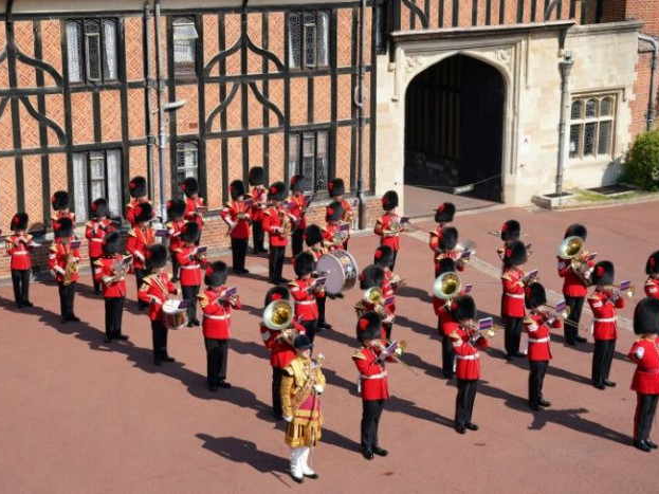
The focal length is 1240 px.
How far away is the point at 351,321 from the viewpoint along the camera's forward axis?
55.6ft

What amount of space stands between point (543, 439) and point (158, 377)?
15.2 ft

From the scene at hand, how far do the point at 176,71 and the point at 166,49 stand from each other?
392mm

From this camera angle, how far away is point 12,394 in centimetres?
1423

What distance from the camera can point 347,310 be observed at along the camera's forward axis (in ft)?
56.9

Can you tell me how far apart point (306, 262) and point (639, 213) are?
401 inches

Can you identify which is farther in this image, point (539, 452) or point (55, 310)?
point (55, 310)

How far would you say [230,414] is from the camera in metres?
13.8

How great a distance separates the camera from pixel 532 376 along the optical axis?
1393 centimetres

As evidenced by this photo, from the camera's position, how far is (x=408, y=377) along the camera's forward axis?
49.1 feet

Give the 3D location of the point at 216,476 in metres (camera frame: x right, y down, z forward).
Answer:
(-1.12, 2.27, 12.22)

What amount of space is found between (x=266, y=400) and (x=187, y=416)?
0.98 m

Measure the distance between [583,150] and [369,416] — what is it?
13418 mm

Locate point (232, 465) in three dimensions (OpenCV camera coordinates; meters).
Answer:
(-0.98, 2.21, 12.47)

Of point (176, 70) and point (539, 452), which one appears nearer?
point (539, 452)

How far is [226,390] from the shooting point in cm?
1444

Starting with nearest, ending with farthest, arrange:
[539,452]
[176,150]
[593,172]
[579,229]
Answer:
1. [539,452]
2. [579,229]
3. [176,150]
4. [593,172]

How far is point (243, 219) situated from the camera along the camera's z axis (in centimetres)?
1868

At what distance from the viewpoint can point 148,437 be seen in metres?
13.1

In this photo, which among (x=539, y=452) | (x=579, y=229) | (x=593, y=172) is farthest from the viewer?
(x=593, y=172)

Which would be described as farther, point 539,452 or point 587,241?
point 587,241

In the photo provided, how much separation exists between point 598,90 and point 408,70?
4.59 m

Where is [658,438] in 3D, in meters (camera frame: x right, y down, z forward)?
(3.54, 2.06, 13.33)
